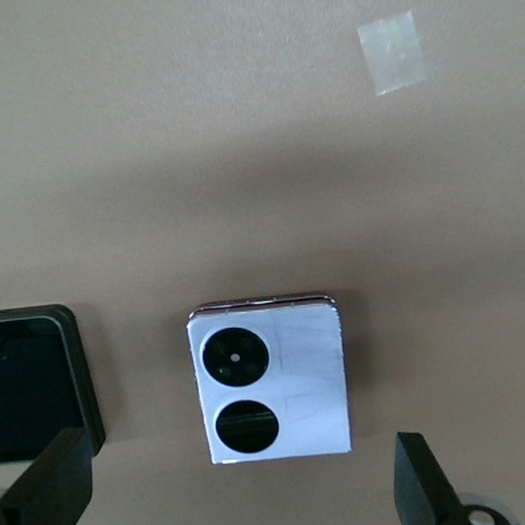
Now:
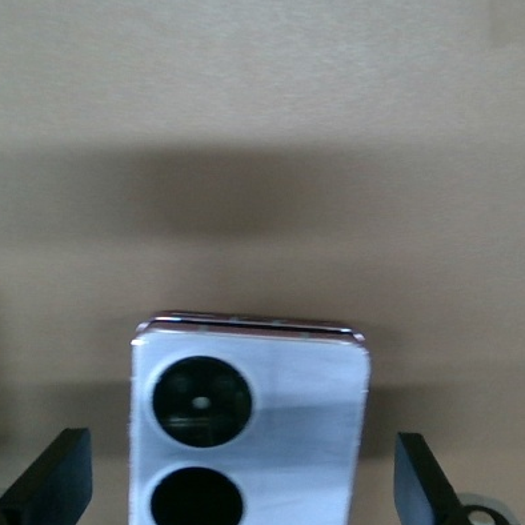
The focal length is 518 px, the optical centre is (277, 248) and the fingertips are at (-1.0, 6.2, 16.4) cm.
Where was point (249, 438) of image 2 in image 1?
[270, 376]
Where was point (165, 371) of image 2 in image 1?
[208, 341]
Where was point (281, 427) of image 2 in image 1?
[290, 366]
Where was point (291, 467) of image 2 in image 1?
[302, 391]
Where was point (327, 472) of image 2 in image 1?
[327, 392]
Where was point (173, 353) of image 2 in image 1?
[211, 329]
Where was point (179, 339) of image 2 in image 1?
[213, 319]
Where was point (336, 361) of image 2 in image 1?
[316, 317]
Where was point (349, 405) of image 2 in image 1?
[332, 345]
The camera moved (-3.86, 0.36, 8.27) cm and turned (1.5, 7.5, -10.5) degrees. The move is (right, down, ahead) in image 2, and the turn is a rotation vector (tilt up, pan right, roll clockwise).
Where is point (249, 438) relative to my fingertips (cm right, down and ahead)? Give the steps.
Same point in image 1: (270, 376)
Lens distortion: small
Without the rotation = (270, 376) rotated by (-1.5, -7.5, 10.5) degrees = (177, 382)
Parallax in x = 177 − 249 = -72 px
Pixels from centre = 177 − 277 = -100 px
Depth = (focal length × move right − pixels from centre × move ahead) ÷ parallax = (518 × (-3.86) − (-100) × 8.27) ÷ (-72) = (-1999.48 − (-827)) ÷ (-72) = -1172.48 ÷ (-72) = 16.3 cm
Right of the camera = (x − centre x) × depth ÷ focal length = (249 − 277) × 16.3 ÷ 518 = -0.9 cm
Down from the camera = (y − centre y) × depth ÷ focal length = (438 − 248) × 16.3 ÷ 518 = 6.0 cm
Offset = (right, down, depth) − fingertips = (-0.9, 6.0, 16.3) − (-1.0, 6.2, 16.4) = (0.1, -0.2, -0.1) cm
Would closing now pinch that exact spot? yes
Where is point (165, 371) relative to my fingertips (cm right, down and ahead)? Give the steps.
Same point in image 1: (208, 341)
Lens distortion: small
Without the rotation = (208, 341) rotated by (-1.5, -7.5, 10.5) degrees = (119, 337)
Parallax in x = 119 − 165 = -46 px
Pixels from centre = 119 − 277 = -158 px
Depth = (focal length × move right − pixels from centre × move ahead) ÷ parallax = (518 × (-3.86) − (-158) × 8.27) ÷ (-46) = (-1999.48 − (-1306.66)) ÷ (-46) = -692.82 ÷ (-46) = 15.1 cm
Right of the camera = (x − centre x) × depth ÷ focal length = (165 − 277) × 15.1 ÷ 518 = -3.3 cm
Down from the camera = (y − centre y) × depth ÷ focal length = (371 − 248) × 15.1 ÷ 518 = 3.6 cm
Offset = (right, down, depth) − fingertips = (-3.3, 3.6, 15.1) − (-1.0, 6.2, 16.4) = (-2.3, -2.6, -1.3) cm
Would closing now pinch that exact spot? no
